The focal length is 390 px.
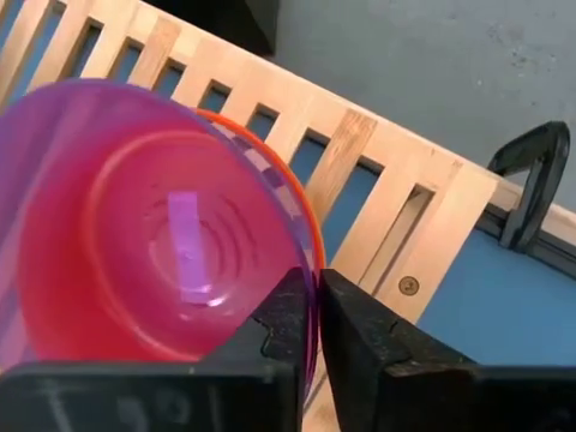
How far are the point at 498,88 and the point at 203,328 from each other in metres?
1.167

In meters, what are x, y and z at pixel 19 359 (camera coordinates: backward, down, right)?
(-0.115, 0.044, -0.083)

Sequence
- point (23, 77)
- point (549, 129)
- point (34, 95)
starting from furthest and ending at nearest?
point (549, 129) → point (23, 77) → point (34, 95)

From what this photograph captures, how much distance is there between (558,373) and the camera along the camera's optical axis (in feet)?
0.113

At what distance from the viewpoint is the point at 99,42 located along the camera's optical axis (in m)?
0.196

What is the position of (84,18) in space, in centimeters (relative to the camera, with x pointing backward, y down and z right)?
(-19.7, -10.3, -10.6)

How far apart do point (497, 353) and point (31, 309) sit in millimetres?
325

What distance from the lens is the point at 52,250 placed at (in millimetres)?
128

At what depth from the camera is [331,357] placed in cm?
8.4

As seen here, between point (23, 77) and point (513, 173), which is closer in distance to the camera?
point (23, 77)

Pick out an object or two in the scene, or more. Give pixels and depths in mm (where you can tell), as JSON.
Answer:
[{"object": "purple bowl", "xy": [131, 228], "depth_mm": 136}, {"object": "red bowl", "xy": [292, 198]}, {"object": "black clamp", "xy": [532, 180], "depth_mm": 293}]

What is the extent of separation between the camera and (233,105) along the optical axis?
179 mm

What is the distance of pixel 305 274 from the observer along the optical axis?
0.321 feet

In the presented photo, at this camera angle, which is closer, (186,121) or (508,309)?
(186,121)

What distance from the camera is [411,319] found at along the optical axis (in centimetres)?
15.9

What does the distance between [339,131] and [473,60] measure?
3.613 feet

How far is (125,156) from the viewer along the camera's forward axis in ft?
0.423

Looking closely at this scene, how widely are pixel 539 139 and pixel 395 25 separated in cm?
95.8
